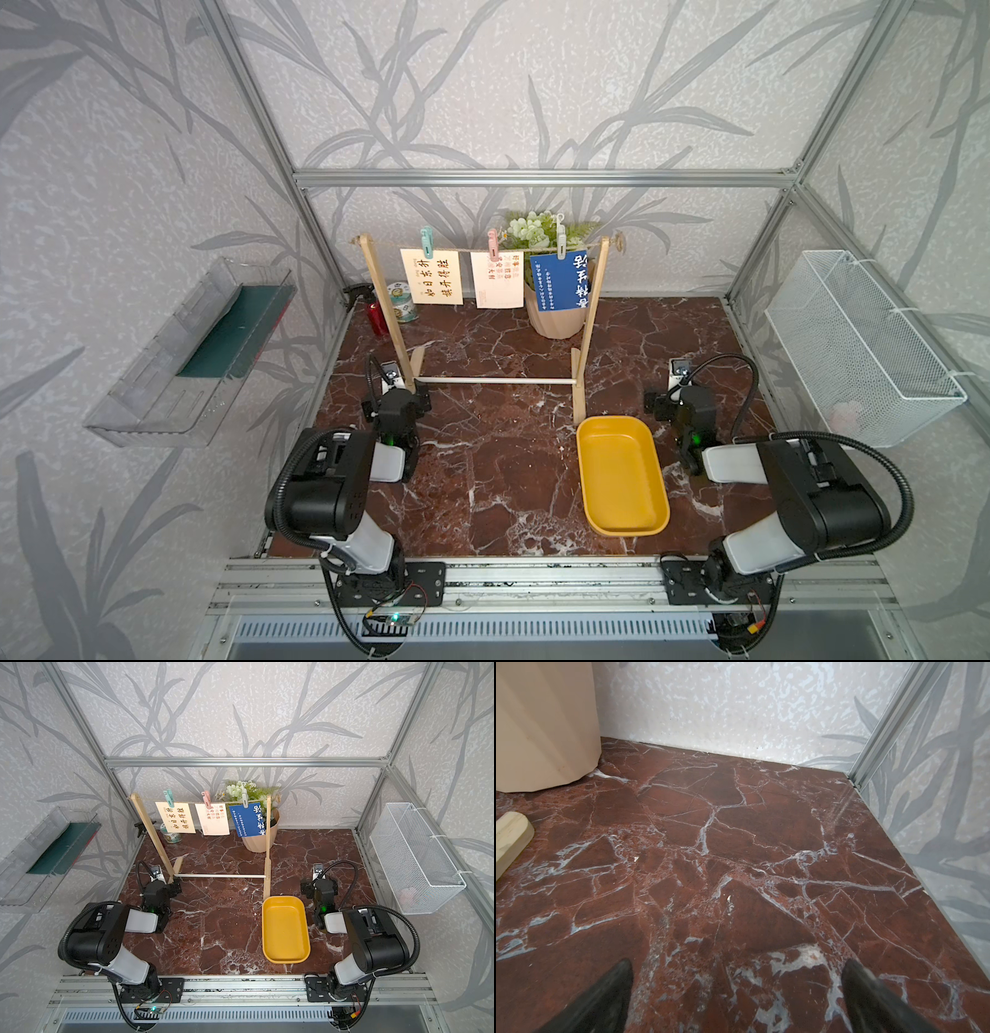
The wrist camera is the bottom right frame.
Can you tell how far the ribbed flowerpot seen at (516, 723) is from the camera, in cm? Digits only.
18.4
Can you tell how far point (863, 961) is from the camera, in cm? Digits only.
19.1
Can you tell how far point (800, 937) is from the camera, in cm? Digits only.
19.3
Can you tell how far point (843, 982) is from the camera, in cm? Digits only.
9.6
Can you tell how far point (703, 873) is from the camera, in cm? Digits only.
21.5
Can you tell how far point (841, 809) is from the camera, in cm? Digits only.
34.8
